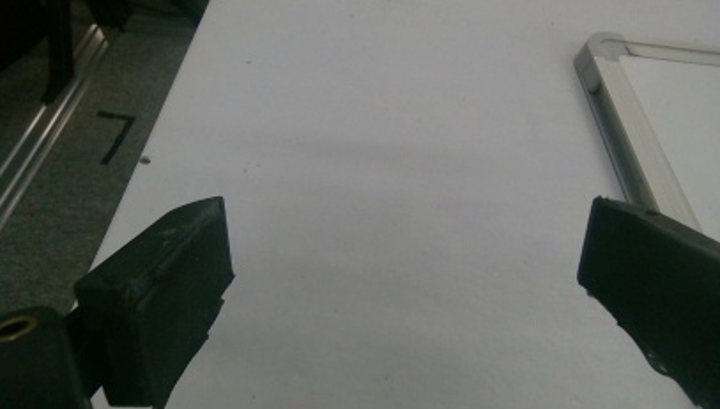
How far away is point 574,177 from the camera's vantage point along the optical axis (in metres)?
0.167

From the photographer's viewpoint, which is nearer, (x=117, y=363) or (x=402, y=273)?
(x=117, y=363)

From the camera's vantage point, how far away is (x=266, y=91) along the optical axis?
0.172m

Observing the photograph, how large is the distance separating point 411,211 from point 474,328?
48 mm

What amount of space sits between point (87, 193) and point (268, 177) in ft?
2.862

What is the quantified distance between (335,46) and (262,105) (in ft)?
0.178

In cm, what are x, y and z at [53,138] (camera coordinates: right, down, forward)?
(-70.4, -15.1, 88.7)

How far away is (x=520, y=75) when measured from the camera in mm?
200

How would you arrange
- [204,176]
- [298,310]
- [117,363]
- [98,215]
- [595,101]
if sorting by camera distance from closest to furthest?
[117,363], [298,310], [204,176], [595,101], [98,215]

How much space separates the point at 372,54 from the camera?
195 mm

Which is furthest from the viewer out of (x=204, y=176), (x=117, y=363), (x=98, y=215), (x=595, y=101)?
(x=98, y=215)

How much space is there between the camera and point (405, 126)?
6.73 inches

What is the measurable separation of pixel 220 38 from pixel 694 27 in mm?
294

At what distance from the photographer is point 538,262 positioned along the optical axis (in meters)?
0.142

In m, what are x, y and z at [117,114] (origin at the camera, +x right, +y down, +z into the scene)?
(-0.594, -0.221, 0.945)

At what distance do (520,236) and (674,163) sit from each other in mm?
92

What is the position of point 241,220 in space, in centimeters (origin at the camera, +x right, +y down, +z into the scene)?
(-4.2, 0.6, 13.7)

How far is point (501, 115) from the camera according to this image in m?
0.182

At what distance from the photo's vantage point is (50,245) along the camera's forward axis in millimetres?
757

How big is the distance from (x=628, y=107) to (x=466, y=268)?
0.402ft

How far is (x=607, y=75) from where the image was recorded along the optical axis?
0.191 meters

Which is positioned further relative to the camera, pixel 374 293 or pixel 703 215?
pixel 703 215

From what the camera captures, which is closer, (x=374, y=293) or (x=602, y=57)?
(x=374, y=293)
